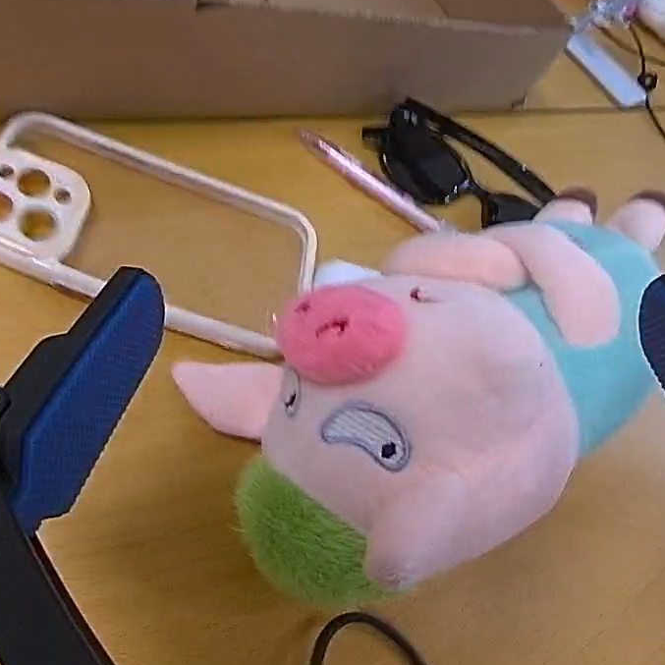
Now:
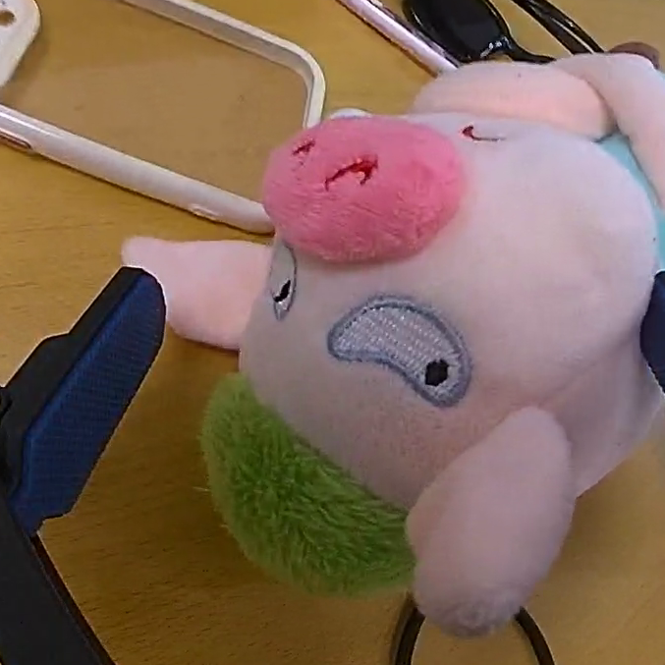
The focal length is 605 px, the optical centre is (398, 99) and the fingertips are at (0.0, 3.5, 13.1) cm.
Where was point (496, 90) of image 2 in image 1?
[442, 256]
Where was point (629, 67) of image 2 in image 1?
[542, 233]
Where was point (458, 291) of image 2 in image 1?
[402, 401]
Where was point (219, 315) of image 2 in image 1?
[246, 416]
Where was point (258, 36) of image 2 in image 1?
[262, 203]
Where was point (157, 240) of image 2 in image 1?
[196, 363]
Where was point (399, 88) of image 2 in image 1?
[377, 236]
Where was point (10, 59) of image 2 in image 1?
[71, 230]
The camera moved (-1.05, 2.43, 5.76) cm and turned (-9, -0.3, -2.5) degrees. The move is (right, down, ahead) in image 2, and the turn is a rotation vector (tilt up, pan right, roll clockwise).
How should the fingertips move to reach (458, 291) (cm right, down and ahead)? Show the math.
In image 1: (402, 401)
Lens distortion: significant, but it mostly cancels in the depth
With the camera's turn undone = (402, 401) rotated by (9, 0.3, 2.5) degrees = (394, 290)
Shift in x = 394 − 458 = -64 px
Pixels from centre = 394 − 398 = -4 px
Depth = (focal length × move right − pixels from centre × move ahead) / shift = (605 × (-1.05) − (-4) × 5.76) / (-64) = (-635.25 − (-23.04)) / (-64) = -612.21 / (-64) = 9.6 cm
Right of the camera = (x − centre x) × depth / focal length = (458 − 398) × 9.6 / 605 = 1.0 cm
Down from the camera = (y − centre y) × depth / focal length = (291 − 99) × 9.6 / 605 = 3.0 cm
Offset = (right, down, depth) − fingertips = (1.0, 3.0, 9.6) − (0.0, 3.5, 13.1) = (1.0, -0.5, -3.5) cm
Between the fingers? maybe
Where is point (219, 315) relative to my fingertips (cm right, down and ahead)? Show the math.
In image 1: (246, 416)
Lens distortion: too large to triangulate
Depth by eye ≈ 13.7 cm
Right of the camera ≈ -4.4 cm
Down from the camera ≈ 5.3 cm
Offset = (right, down, depth) − fingertips = (-4.4, 5.3, 13.7) − (0.0, 3.5, 13.1) = (-4.4, 1.8, 0.6) cm
Between the fingers? no
